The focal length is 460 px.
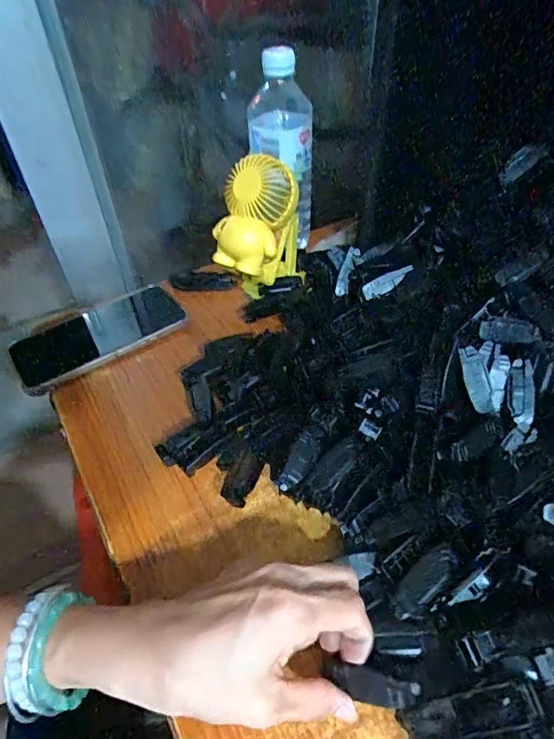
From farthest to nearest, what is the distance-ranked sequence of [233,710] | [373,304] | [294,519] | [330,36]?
[330,36] > [373,304] > [294,519] > [233,710]

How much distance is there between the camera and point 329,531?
31.8 cm

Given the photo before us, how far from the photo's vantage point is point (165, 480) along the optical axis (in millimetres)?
356

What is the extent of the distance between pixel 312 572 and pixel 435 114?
39.9 cm

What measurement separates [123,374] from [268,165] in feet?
0.77

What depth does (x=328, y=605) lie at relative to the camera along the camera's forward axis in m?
0.22

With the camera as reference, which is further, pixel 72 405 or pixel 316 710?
pixel 72 405

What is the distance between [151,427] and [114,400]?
0.06 meters

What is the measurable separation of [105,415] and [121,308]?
0.16 metres

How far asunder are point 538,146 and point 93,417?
1.592ft

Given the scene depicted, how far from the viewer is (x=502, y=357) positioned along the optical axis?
34.1 cm

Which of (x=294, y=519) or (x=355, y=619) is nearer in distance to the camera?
(x=355, y=619)

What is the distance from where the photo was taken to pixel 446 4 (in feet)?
1.14

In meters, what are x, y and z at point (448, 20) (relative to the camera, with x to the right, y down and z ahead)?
(0.135, -0.275, 0.361)

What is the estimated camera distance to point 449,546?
270mm

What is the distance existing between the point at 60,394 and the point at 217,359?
147 mm

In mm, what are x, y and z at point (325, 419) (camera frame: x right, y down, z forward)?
(37, 38, 344)

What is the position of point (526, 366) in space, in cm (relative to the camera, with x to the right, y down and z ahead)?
(18.3, -0.2, 33.7)

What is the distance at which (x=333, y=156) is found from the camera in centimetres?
51.1

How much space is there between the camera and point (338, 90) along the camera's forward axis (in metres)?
0.46

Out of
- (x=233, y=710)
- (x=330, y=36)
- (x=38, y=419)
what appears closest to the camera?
(x=233, y=710)

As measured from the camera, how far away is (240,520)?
0.32m

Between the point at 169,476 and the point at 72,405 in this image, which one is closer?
the point at 169,476
